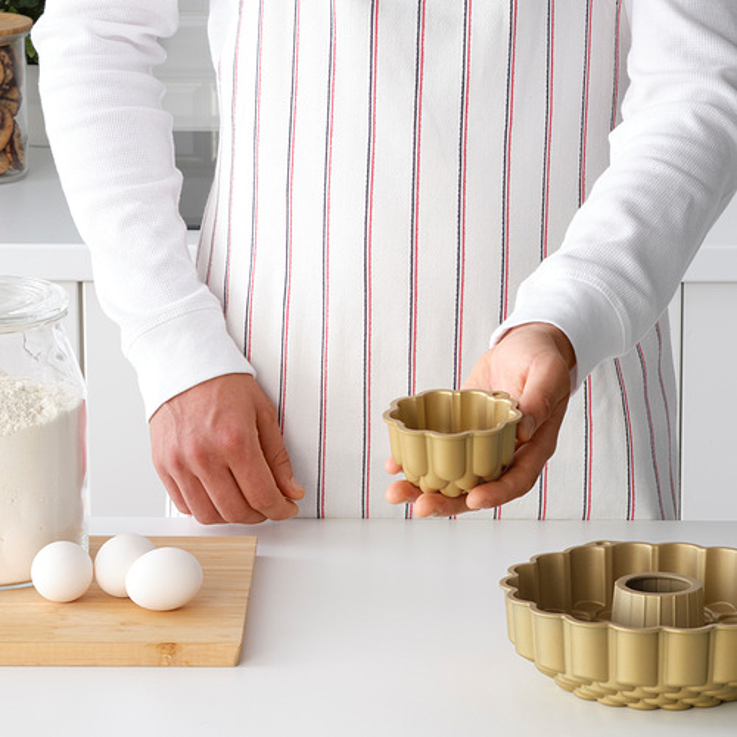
**Compute the norm of the vector from the white egg @ (164, 578) to the gold fluted baking tin @ (453, 438).**
~23 centimeters

**The spot at pixel (409, 597) and the spot at pixel (476, 208): which is further from the camera?**
It would be the spot at pixel (476, 208).

**The spot at pixel (684, 223) and the spot at pixel (476, 208): distance?**
Approximately 19 centimeters.

**Does the gold fluted baking tin @ (453, 438) lie farther from the camera than the spot at pixel (684, 223)? (yes/no)**
no

